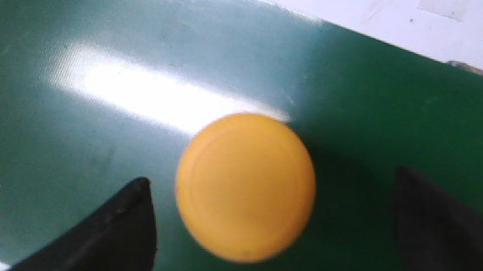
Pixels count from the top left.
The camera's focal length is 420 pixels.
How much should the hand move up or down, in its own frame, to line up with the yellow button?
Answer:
Up 0.003 m
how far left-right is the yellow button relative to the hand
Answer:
Left 0.009 m
